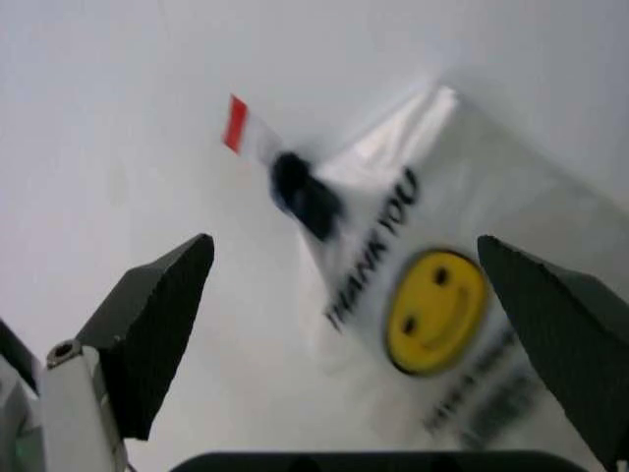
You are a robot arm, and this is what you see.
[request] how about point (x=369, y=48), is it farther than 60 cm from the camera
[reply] No
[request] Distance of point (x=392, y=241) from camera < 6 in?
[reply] No
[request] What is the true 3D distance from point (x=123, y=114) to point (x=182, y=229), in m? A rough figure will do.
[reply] Approximately 0.15 m.
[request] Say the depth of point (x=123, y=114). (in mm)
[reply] 469 mm.
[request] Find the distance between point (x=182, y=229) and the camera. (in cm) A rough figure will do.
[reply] Close to 49 cm.
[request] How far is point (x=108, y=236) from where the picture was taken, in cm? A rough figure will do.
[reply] It's 57 cm away.
